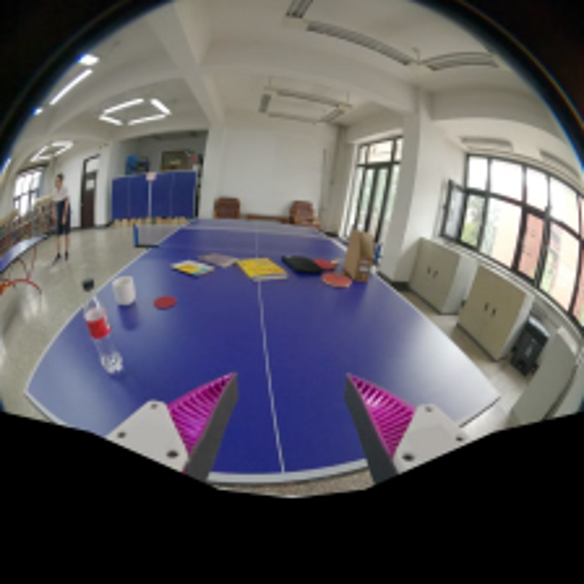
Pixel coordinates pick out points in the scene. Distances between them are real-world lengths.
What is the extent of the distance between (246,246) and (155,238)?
0.69 metres

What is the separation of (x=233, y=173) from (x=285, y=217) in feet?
6.78

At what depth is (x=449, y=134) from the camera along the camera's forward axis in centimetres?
242.4

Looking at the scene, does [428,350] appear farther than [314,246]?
No

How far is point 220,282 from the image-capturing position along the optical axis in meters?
0.99

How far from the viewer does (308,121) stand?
4579 millimetres

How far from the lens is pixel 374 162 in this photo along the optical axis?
4658 mm

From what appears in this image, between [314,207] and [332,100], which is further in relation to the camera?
[314,207]

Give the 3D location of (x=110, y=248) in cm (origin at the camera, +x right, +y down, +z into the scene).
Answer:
(-376.3, -87.8, 351.7)

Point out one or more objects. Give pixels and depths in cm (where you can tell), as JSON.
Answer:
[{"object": "pale sheet", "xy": [220, 259], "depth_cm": 124.8}, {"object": "small clear cup", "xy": [126, 293]}, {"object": "yellow sheet", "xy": [262, 267], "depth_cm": 121.5}, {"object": "plastic bottle", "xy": [92, 314]}, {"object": "blue table tennis table", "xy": [288, 327], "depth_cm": 74.2}]

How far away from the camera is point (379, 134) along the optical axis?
13.139 ft

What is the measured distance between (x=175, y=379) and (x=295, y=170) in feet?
22.17

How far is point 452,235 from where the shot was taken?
3361mm

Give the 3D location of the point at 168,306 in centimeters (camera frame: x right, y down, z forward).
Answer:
(-44.8, 5.4, 73.6)

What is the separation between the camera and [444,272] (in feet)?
8.91

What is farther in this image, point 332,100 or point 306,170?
point 306,170

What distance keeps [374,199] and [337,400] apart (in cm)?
540.4

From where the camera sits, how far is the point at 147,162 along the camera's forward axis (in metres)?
6.49
